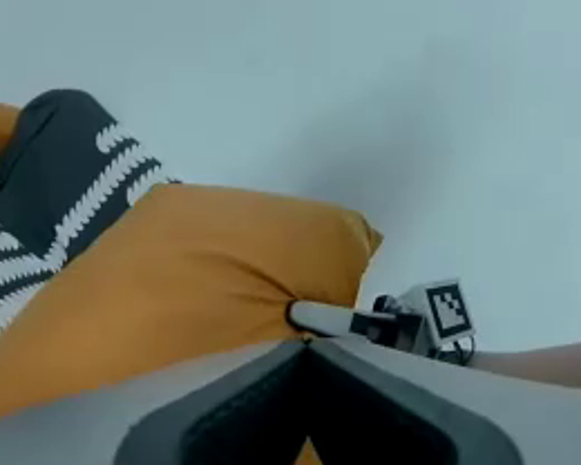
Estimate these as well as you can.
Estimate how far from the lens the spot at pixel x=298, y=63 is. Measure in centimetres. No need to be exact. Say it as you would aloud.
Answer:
Sixty-five centimetres.
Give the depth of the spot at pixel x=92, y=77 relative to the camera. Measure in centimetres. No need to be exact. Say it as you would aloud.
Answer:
Sixty-six centimetres.
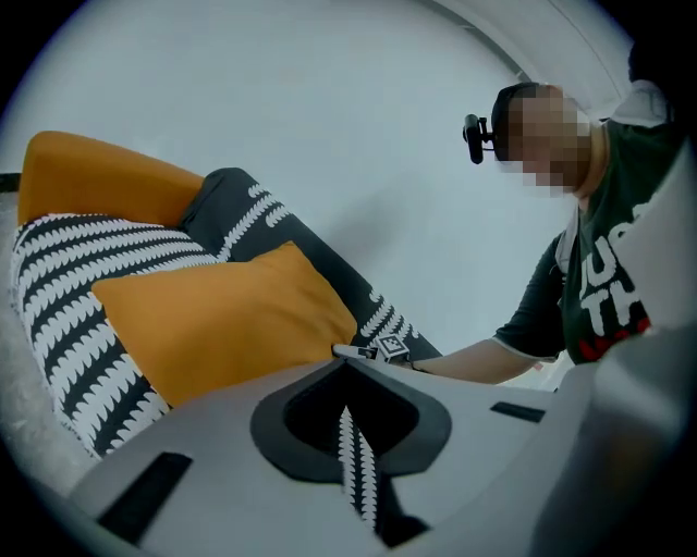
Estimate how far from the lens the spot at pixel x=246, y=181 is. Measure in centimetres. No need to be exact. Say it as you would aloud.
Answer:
Fifty-four centimetres.
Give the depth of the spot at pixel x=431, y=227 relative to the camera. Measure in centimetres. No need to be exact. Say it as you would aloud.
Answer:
Sixty-nine centimetres.
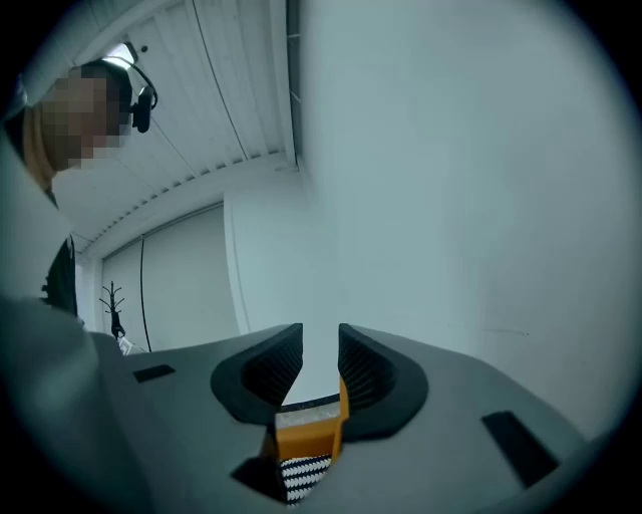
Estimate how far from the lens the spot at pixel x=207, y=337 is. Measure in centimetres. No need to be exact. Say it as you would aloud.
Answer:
One hundred twenty-one centimetres.
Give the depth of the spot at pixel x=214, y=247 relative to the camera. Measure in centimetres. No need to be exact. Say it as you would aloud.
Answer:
One hundred forty-five centimetres.
